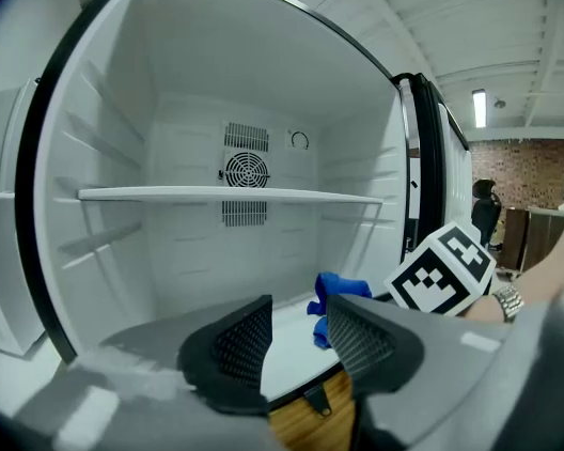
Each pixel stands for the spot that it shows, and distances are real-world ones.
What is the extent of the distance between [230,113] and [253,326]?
1.097ft

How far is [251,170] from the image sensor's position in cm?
28.8

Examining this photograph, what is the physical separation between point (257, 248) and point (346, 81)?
1.139ft

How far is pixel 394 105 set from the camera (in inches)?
7.50

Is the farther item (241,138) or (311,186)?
(311,186)

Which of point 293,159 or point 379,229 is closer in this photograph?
point 379,229

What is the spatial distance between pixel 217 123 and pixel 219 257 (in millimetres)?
249

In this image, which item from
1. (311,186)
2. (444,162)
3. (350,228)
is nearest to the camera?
(444,162)

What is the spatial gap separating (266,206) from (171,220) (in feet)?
0.589

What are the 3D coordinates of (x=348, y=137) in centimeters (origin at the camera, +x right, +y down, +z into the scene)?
(13.3, -17.9, 28.2)

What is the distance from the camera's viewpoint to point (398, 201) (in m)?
0.216

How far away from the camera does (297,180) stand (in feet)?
1.157

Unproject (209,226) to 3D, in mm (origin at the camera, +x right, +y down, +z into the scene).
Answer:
(-131, 2, 285)

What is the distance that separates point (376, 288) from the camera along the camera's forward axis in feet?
0.855

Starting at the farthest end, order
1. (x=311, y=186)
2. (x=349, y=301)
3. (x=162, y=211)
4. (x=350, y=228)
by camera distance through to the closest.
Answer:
(x=311, y=186) → (x=350, y=228) → (x=162, y=211) → (x=349, y=301)

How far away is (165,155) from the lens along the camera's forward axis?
0.740ft

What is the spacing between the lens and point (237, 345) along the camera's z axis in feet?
0.246

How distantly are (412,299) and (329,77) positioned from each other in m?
0.310

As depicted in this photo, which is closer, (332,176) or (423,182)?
(423,182)

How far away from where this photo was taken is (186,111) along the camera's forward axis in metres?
0.228

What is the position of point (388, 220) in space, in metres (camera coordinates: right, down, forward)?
(0.175, -0.006, 0.234)

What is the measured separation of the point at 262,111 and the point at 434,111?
12.47 inches

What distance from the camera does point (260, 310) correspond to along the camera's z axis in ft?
0.320
